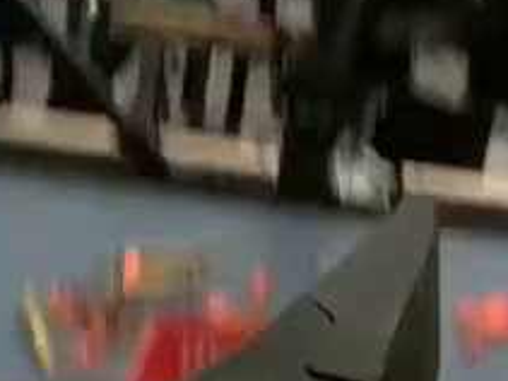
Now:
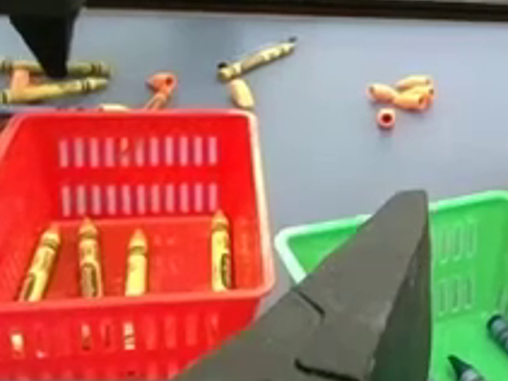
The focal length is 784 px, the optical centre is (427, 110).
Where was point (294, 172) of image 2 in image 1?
out of view
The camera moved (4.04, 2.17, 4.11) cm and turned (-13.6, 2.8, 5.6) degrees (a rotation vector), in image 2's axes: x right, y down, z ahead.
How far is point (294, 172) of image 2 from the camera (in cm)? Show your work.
In image 1: out of view, so can't triangulate
Estimated depth ~ 46.5 cm
